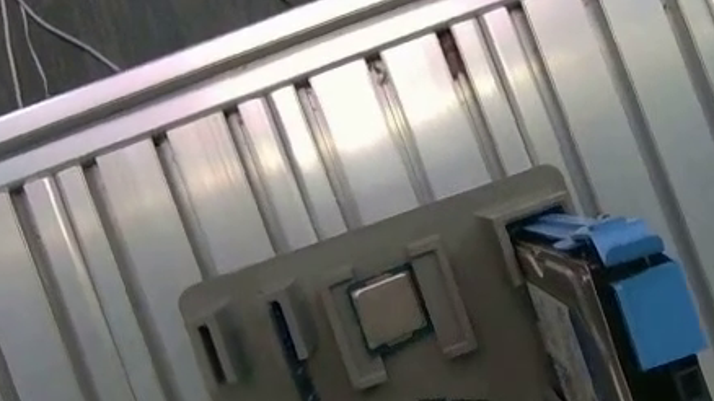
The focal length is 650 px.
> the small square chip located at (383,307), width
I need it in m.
around 0.03 metres
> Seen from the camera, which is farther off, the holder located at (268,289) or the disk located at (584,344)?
the holder
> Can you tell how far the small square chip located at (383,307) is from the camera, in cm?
around 32 centimetres
